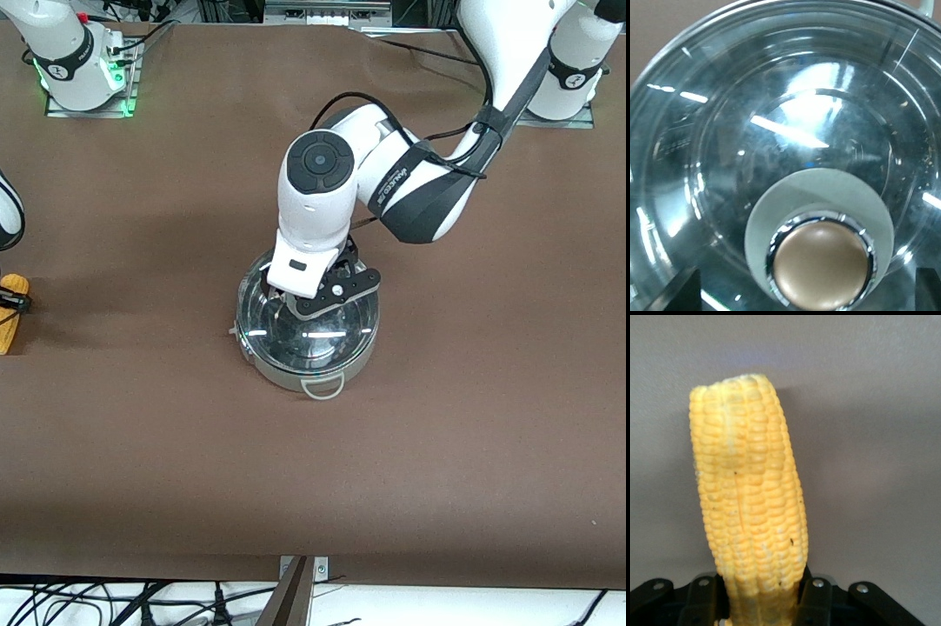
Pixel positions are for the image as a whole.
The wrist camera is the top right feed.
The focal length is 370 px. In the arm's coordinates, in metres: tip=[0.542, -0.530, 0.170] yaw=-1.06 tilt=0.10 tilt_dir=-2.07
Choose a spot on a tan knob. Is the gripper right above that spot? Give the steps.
Tan knob: pixel (821, 266)
Spot straight below the gripper: (809, 276)
Gap right in the image ≈ 0.006 m
Gap up in the image ≈ 0.016 m
Image right, in the arm's axes = (cos(yaw), sin(yaw)) = (cos(-1.06), sin(-1.06)) = (0.489, -0.872)
Image up, in the arm's axes = (-sin(yaw), cos(yaw)) = (0.872, 0.489)
Move = gap right · image right + gap up · image up = 0.006 · (0.489, -0.872) + 0.016 · (0.872, 0.489) = (0.017, 0.003) m
New position = tip + move = (0.542, -0.530) + (0.017, 0.003) = (0.559, -0.527) m
Length of the move = √(0.017² + 0.003²) = 0.017 m
Lined up (within 0.02 m)? 0.017 < 0.02, so yes
